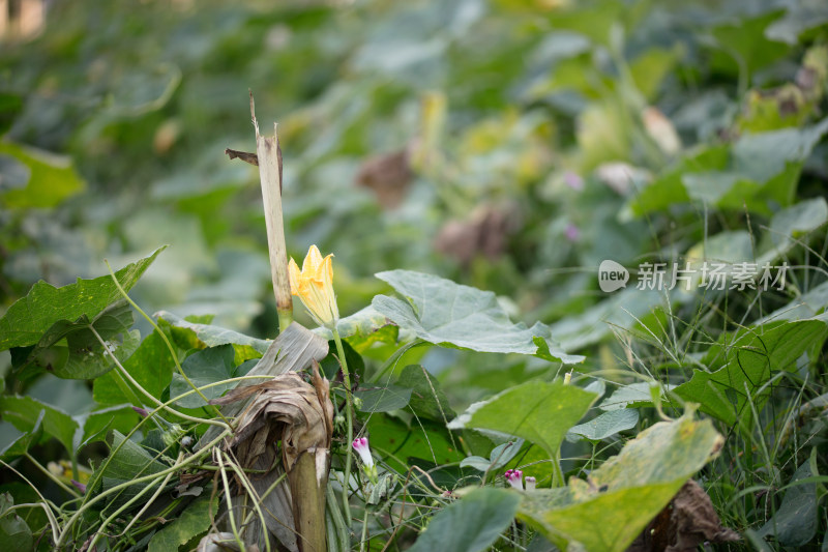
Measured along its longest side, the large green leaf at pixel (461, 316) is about 257 mm.
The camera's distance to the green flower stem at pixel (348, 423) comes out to 898 mm.
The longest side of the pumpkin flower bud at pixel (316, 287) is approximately 82 mm.
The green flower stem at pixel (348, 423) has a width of 6 mm.
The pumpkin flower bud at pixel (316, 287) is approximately 43 mm in width.
